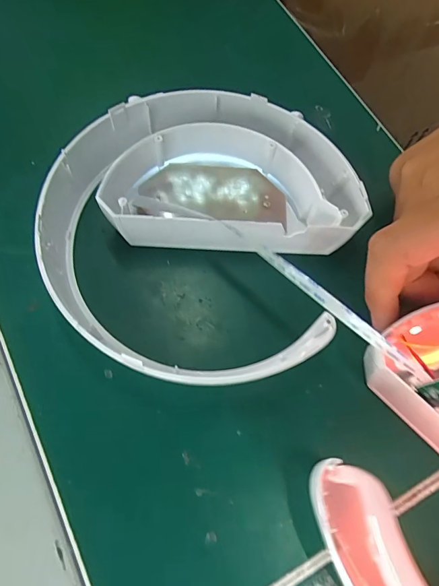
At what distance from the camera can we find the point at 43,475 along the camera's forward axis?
0.565 ft

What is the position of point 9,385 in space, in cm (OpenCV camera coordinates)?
(-9.5, 4.2, 18.4)

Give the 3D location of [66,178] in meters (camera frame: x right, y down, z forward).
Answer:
(-0.078, -0.058, 0.206)

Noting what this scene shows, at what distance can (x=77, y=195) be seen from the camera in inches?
8.39

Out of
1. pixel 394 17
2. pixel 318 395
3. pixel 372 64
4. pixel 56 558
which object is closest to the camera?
pixel 56 558

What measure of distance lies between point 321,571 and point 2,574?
125 millimetres

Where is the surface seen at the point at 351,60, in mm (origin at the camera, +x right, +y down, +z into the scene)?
(164, -288, 502)

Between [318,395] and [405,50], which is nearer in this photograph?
[318,395]

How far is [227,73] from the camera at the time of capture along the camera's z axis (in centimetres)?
39.0

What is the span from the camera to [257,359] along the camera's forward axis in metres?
0.195

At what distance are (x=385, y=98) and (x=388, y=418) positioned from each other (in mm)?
573

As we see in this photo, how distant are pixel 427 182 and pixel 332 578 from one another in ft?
0.552

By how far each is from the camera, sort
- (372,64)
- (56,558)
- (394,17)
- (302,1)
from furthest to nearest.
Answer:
(372,64), (394,17), (302,1), (56,558)

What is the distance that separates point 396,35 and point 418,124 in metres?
0.266

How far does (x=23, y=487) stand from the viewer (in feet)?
0.556

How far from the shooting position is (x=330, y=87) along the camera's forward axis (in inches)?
18.12

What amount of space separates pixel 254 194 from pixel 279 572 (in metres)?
0.176

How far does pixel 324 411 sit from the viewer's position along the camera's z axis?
0.190m

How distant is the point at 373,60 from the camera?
509mm

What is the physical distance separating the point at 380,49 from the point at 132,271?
46.9 centimetres

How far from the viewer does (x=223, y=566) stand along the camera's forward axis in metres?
0.163

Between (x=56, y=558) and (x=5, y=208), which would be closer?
(x=56, y=558)

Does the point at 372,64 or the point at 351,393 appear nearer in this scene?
the point at 351,393
